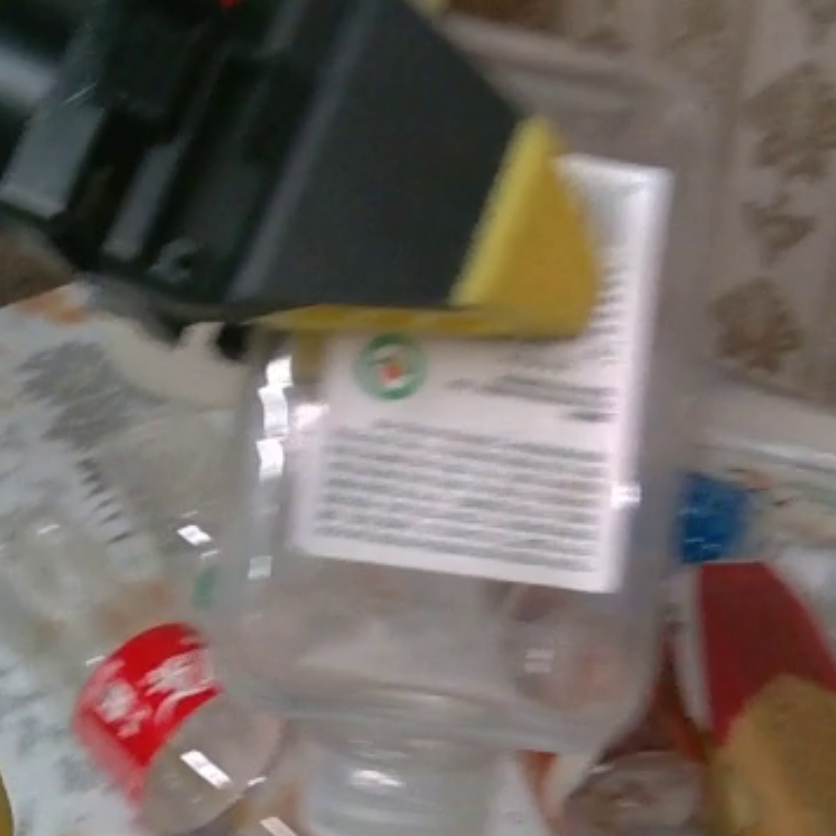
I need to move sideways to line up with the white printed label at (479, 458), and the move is 0.5 cm right.
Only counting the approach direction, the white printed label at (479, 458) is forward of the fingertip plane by 8.4 cm.
